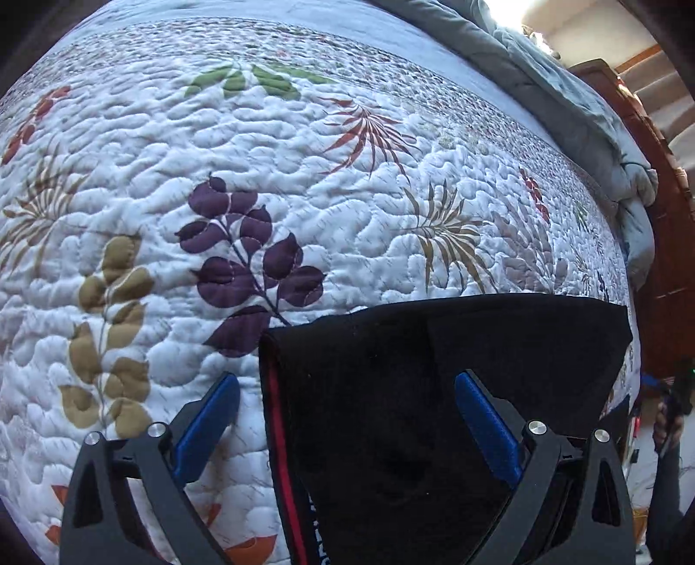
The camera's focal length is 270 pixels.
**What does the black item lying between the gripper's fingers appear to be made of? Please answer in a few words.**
Soft fabric.

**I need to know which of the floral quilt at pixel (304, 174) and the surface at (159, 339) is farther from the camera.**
the floral quilt at pixel (304, 174)

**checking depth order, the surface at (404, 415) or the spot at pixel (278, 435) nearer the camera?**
the spot at pixel (278, 435)

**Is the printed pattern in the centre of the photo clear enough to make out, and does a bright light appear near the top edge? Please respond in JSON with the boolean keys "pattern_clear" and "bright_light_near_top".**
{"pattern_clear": true, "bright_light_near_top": true}

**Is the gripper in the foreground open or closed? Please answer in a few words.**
The gripper is open.

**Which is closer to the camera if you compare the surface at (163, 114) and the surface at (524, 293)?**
the surface at (163, 114)

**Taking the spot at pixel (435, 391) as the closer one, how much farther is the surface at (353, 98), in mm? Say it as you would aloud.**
fifty-eight millimetres

